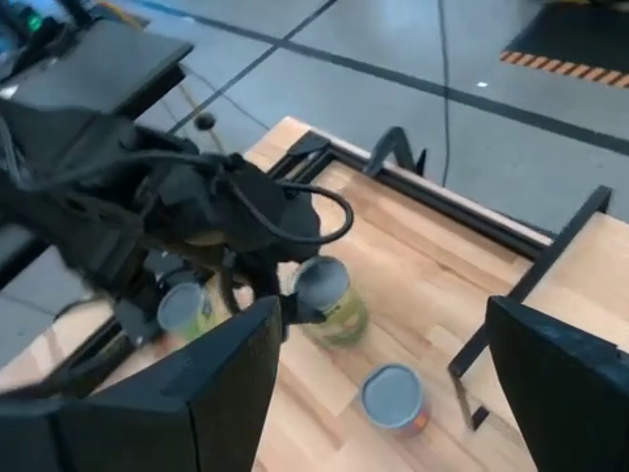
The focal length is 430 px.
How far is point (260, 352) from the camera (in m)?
0.086
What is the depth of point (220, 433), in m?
0.068
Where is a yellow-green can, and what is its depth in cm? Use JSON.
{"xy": [185, 310], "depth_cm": 54.5}
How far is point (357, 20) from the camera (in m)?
2.778
